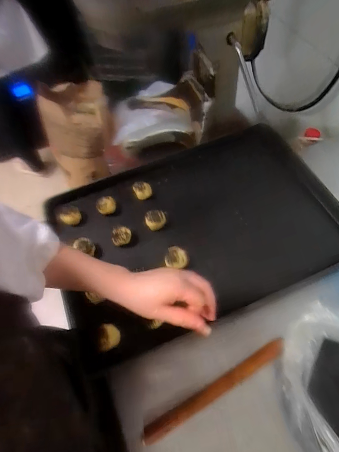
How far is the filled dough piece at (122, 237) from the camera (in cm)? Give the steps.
Edges: (111, 236), (132, 236)
True size ≈ 4.4 cm
Size in the image = 132 − 111 = 21 px
Focal length ≈ 270 px
Distance from the camera = focal length × true size ÷ size in the image = 270 × 4.4 ÷ 21 = 56.6 cm
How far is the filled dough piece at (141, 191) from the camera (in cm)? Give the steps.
Edges: (132, 190), (152, 190)
True size ≈ 4.6 cm
Size in the image = 152 − 132 = 20 px
Distance from the camera = focal length × true size ÷ size in the image = 270 × 4.6 ÷ 20 = 62.1 cm
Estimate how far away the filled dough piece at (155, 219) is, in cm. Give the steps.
Edges: (144, 220), (167, 220)
True size ≈ 4.9 cm
Size in the image = 167 − 144 = 23 px
Distance from the camera = focal length × true size ÷ size in the image = 270 × 4.9 ÷ 23 = 57.5 cm
